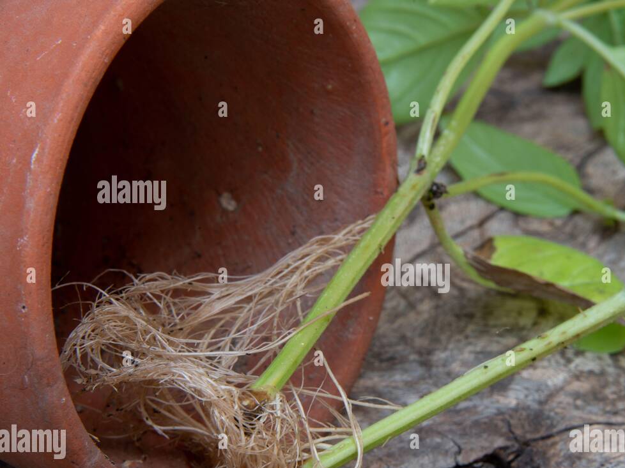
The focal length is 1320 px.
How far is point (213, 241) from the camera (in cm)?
27.3
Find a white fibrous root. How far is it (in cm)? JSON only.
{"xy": [215, 369], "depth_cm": 24.1}
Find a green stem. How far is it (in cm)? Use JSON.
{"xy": [395, 210], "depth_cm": 25.6}
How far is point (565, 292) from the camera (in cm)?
26.6
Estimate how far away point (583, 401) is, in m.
0.268
